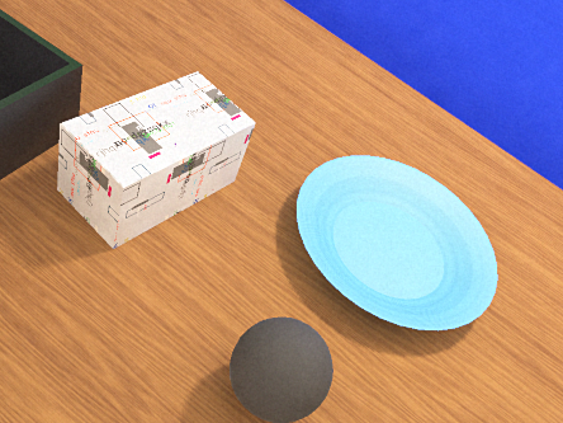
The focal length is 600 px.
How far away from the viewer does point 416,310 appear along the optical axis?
481mm

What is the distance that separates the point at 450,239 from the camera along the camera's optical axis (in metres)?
0.551

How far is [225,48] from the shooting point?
64.9 centimetres

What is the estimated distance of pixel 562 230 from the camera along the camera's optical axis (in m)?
0.627

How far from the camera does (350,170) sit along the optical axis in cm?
55.6

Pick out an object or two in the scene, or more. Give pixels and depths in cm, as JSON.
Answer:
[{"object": "plate", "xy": [397, 243], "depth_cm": 53.4}, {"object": "box", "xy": [151, 155], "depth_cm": 41.8}, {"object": "ball", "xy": [280, 370], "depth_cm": 35.0}]

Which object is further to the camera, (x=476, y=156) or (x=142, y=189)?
(x=476, y=156)

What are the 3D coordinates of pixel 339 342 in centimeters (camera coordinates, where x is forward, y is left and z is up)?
(45.1, -4.4, -9.9)

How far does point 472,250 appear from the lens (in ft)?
1.770

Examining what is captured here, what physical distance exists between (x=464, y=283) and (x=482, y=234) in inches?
2.28

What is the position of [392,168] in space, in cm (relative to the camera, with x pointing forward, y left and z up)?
(57.2, -10.5, 4.1)

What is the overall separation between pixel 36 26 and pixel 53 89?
0.172 metres

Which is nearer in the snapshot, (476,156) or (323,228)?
(323,228)

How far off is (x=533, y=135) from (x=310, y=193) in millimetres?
618

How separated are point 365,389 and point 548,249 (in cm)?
28.0

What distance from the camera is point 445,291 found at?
0.509 meters

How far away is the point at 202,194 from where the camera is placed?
1.620 ft
